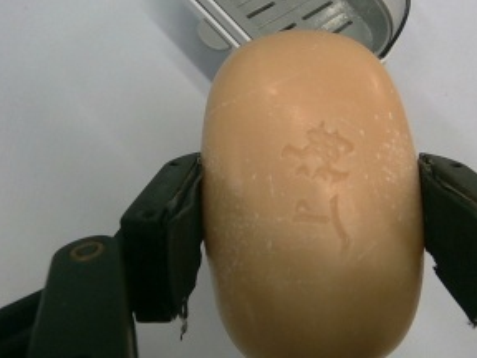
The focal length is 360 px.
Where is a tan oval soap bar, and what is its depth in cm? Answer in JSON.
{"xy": [313, 226], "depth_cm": 7.5}
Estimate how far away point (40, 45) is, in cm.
21.0
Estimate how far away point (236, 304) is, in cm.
8.1
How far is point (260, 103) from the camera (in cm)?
8.3
